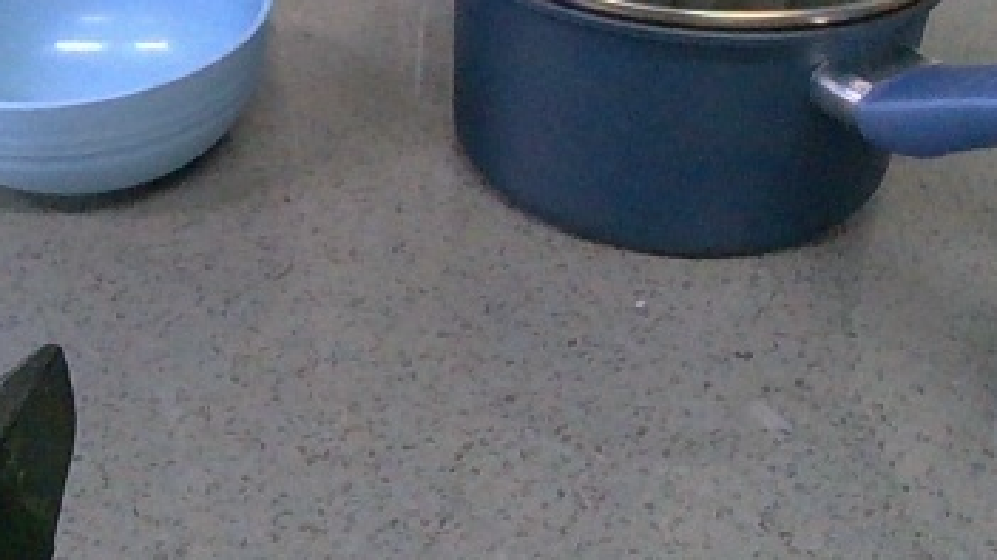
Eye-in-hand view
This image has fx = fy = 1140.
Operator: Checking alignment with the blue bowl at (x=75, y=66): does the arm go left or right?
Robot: Left
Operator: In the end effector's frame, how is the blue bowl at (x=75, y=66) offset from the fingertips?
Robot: 5.8 inches left, 5.3 inches down, 12.7 inches forward
